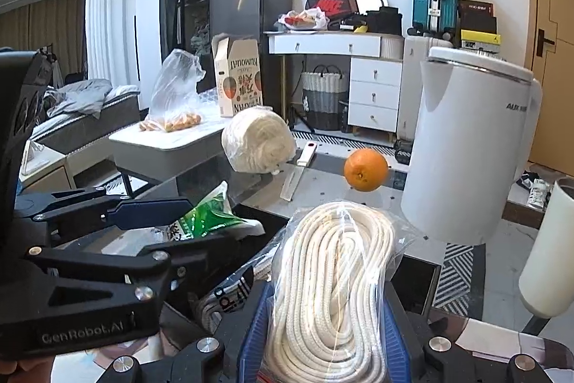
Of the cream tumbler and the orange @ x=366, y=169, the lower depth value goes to the cream tumbler.
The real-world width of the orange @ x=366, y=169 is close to 62 mm.
